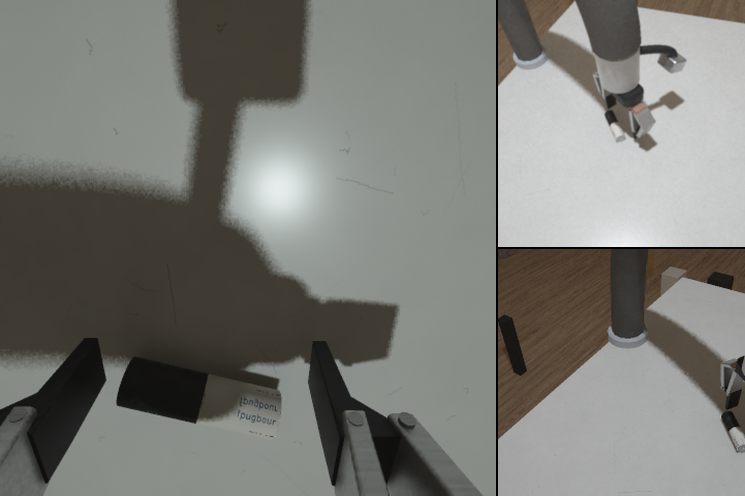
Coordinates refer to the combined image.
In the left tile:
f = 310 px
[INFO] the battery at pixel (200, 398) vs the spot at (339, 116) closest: The spot at (339, 116).
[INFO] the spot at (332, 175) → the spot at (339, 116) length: 2.1 centimeters.
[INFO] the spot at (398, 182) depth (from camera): 11.5 centimeters.
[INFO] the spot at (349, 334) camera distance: 13.9 centimeters.
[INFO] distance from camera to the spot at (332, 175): 11.5 centimeters.
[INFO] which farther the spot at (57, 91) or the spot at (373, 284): The spot at (373, 284).
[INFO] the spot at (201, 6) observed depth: 9.9 centimeters.
